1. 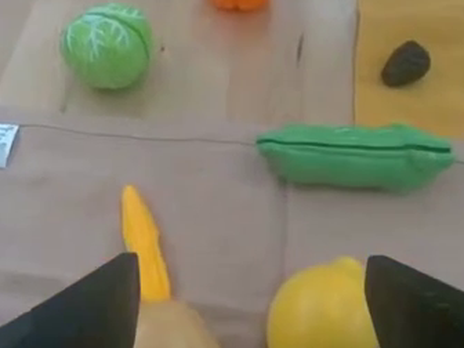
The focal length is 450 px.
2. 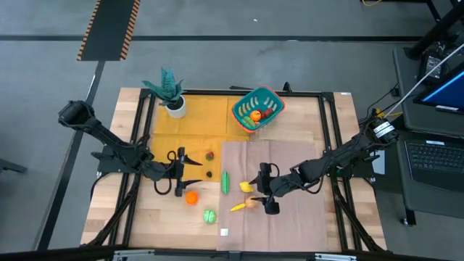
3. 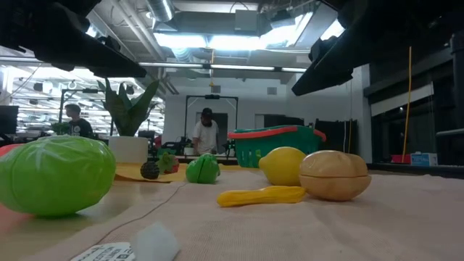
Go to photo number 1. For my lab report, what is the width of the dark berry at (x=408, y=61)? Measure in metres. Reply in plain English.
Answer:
It measures about 0.029 meters.
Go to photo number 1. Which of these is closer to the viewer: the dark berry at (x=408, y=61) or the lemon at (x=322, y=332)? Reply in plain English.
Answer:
The lemon is the nearer one.
